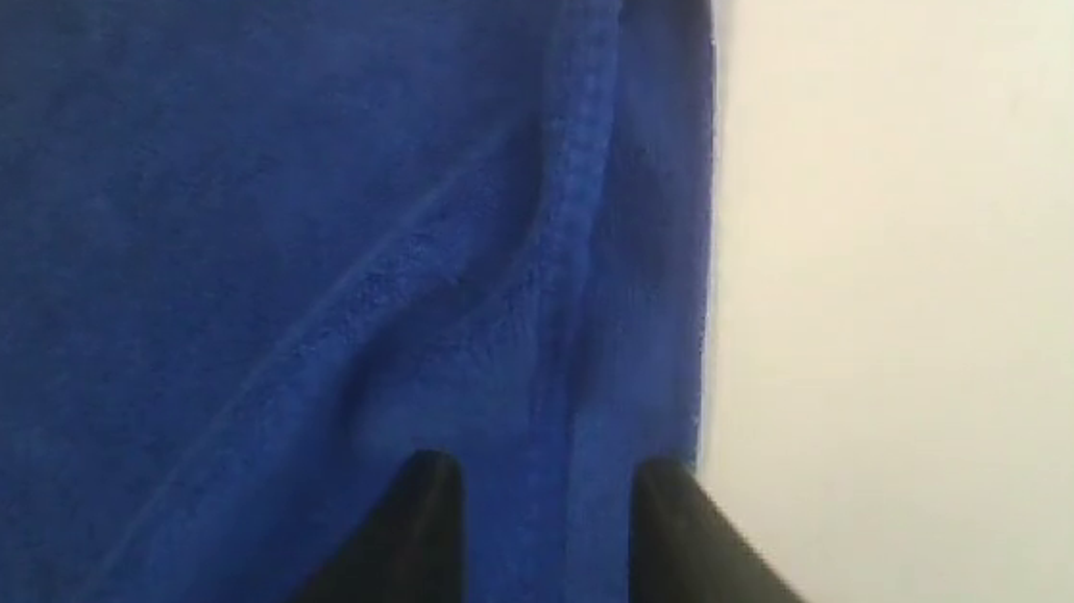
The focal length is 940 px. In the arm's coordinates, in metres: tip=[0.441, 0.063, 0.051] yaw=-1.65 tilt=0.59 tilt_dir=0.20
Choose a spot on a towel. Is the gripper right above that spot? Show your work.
Towel: pixel (219, 144)
Where the gripper would land: (577, 516)
Error right in the picture ≈ -0.070 m
Error up in the picture ≈ 0.069 m
Picture right, in the arm's axes = (cos(yaw), sin(yaw)) = (cos(-1.65), sin(-1.65)) = (-0.079, -0.997)
Picture up, in the arm's axes = (-sin(yaw), cos(yaw)) = (0.997, -0.079)
Move = error right × picture right + error up × picture up = -0.070 × (-0.079, -0.997) + 0.069 × (0.997, -0.079) = (0.074, 0.064) m
Target = tip + move = (0.441, 0.063) + (0.074, 0.064) = (0.515, 0.127) m
Distance to move = √(0.074² + 0.064²) = 0.098 m
Lined up (within 0.02 m)? 0.098 ≥ 0.02, so no
